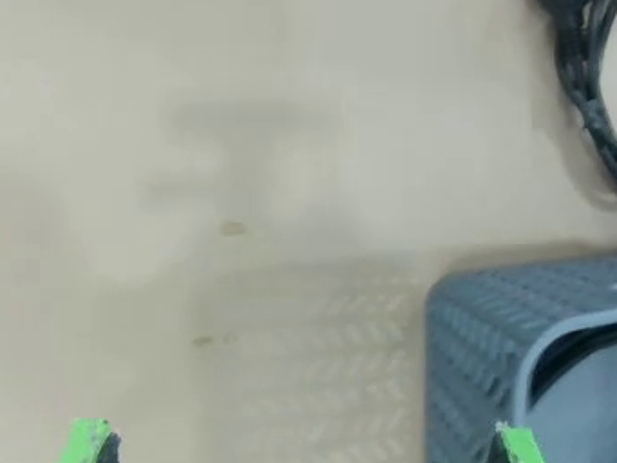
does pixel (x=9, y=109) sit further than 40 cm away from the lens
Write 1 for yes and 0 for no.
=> 0
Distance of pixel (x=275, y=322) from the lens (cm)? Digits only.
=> 32.9
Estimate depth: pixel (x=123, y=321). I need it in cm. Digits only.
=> 31.7
